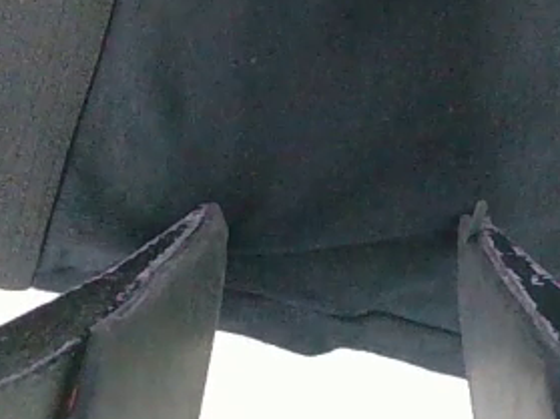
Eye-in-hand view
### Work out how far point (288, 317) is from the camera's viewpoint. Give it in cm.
15.9 cm

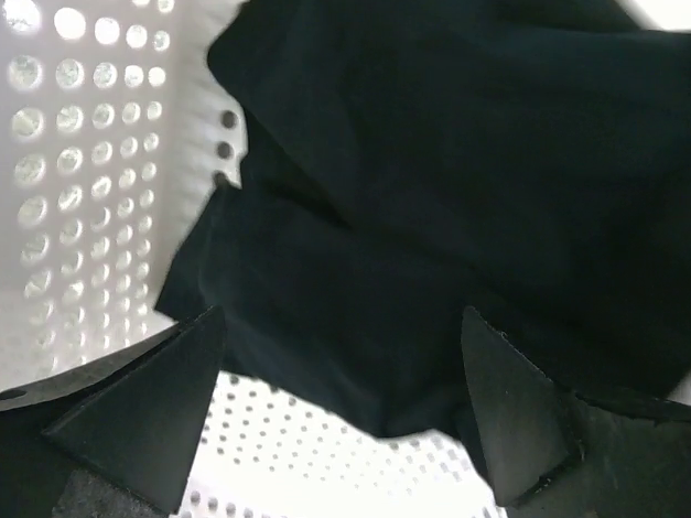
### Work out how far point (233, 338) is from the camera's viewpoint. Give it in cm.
18.4 cm

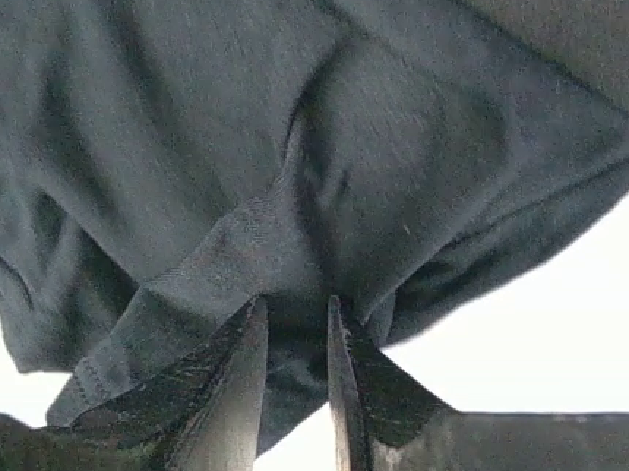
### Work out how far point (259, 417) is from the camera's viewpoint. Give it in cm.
15.4 cm

